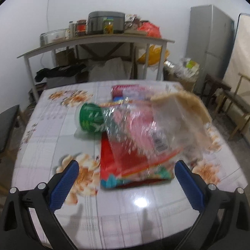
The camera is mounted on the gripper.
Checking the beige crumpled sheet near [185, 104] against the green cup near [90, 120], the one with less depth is the beige crumpled sheet.
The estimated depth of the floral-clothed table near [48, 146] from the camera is 24.1 centimetres.
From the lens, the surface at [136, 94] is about 24.7 centimetres away.
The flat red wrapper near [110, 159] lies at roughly 22.0 centimetres from the camera.
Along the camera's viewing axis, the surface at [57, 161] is 21.5 centimetres out.
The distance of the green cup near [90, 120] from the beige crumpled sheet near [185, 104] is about 19.7 centimetres.
